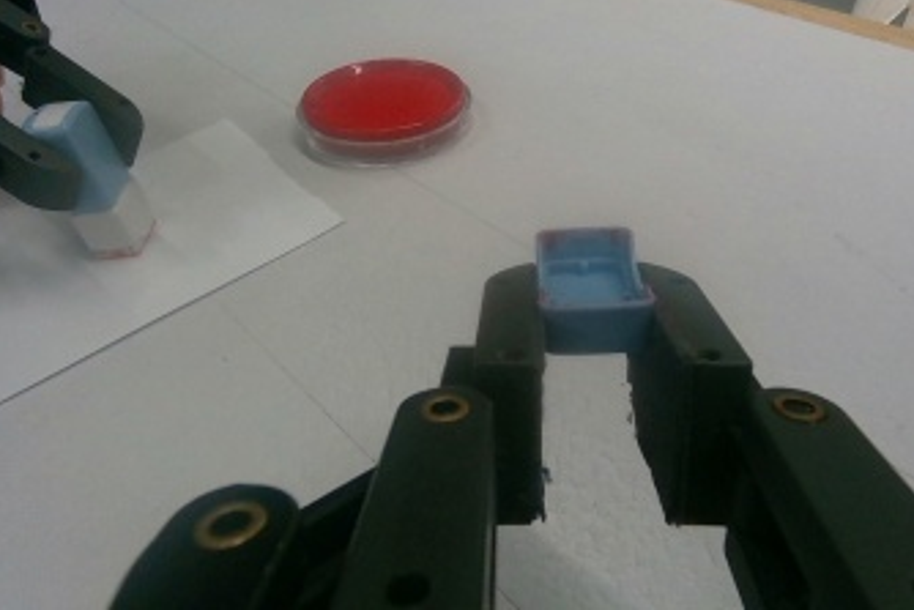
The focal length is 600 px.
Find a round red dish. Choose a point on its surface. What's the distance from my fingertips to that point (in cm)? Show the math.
Where the fingertips would meet: at (579, 315), depth ~ 11.2 cm
Round red dish: at (381, 108), depth ~ 27.2 cm
Forward = object depth - fingertip depth = 27.2 - 11.2 = 16.0 cm
Right of the fingertips ~ -7.8 cm
Down from the fingertips ~ -8.6 cm
Distance = sqrt(forward**2 + right**2 + down**2) = sqrt(16.0**2 + (-7.8)**2 + (-8.6)**2) = 19.8 cm
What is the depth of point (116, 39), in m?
0.355
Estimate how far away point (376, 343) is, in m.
0.188
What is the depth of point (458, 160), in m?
0.266
